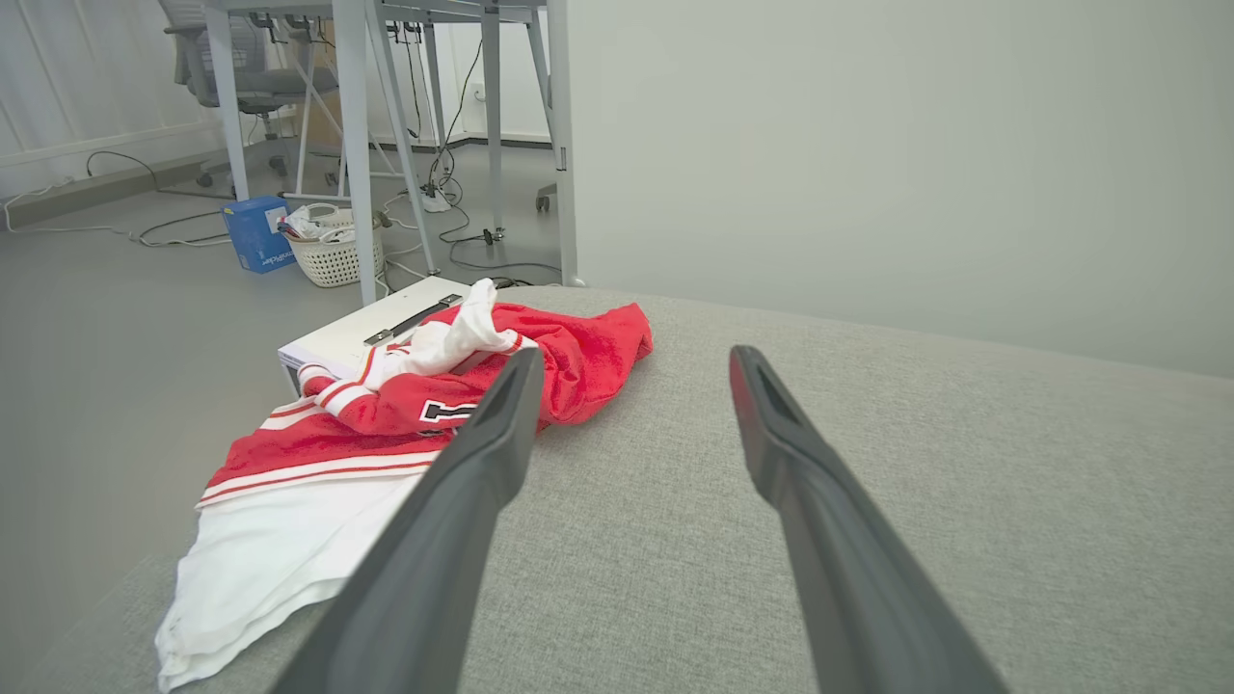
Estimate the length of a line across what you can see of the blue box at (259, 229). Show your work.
True size: about 20.4 cm
Endpoints: (251, 199), (271, 269)
Size in pixels = sqrt((271 - 251)^2 + (269 - 199)^2) = 73 px
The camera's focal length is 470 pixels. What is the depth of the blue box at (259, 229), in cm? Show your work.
Depth = focal length * true size / size in pixels = 470 * 20.4 / 73 = 131.3 cm
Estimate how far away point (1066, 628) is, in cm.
19.6
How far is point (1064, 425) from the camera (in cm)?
30.9
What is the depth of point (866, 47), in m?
0.51
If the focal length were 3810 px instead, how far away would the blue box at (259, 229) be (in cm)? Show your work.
Depth = focal length * true size / size in pixels = 3810 * 20.4 / 73 = 1064.7 cm
